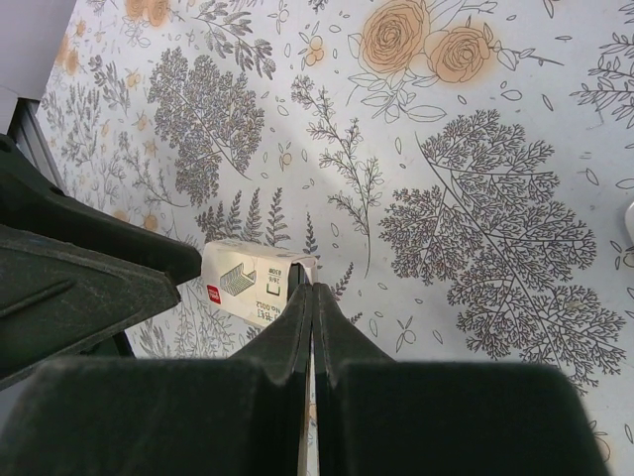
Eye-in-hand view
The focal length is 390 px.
Query: camera to pixel (285, 289) distance pls
1. 11 inches 2. 6 inches
Result: 2. 6 inches
Query: Give me the range from the camera to pixel (243, 152).
1. 19 inches 2. 33 inches 3. 11 inches
Result: 3. 11 inches
Query: Work out how far pixel (81, 379) is from pixel (285, 289).
1. 7 inches 2. 2 inches 3. 5 inches 4. 3 inches
Result: 3. 5 inches
Query: What's the length of the vector from pixel (177, 248) to pixel (158, 167)?
1. 7 inches 2. 25 inches 3. 4 inches 4. 13 inches
Result: 1. 7 inches
Query: In terms of distance to the camera, which is greater: pixel (544, 95) or pixel (81, 379)?
1. pixel (81, 379) 2. pixel (544, 95)
Result: 2. pixel (544, 95)
Query: Camera-to-pixel (610, 28) range?
1. 11 inches 2. 6 inches
Result: 2. 6 inches
Query: Pick the nearer of pixel (177, 248) and pixel (158, 167).
1. pixel (177, 248) 2. pixel (158, 167)
Result: 1. pixel (177, 248)
